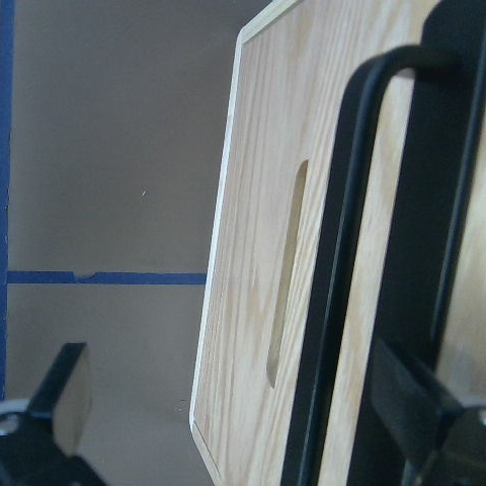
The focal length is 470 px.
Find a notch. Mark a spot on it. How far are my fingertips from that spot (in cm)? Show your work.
Where the fingertips would meet: at (230, 356), depth ~ 15.9 cm
Notch: at (289, 274), depth ~ 24.9 cm
Ahead = object depth - fingertip depth = 24.9 - 15.9 = 9.0 cm
Right of the fingertips ~ 3.7 cm
Down from the fingertips ~ -2.1 cm
Total distance = sqrt(ahead**2 + right**2 + down**2) = sqrt(9.0**2 + 3.7**2 + (-2.1)**2) = 10.0 cm
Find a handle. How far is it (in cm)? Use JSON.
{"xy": [339, 294], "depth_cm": 14.0}
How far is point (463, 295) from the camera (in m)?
0.127
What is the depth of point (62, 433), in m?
0.113
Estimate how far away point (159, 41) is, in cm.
36.5
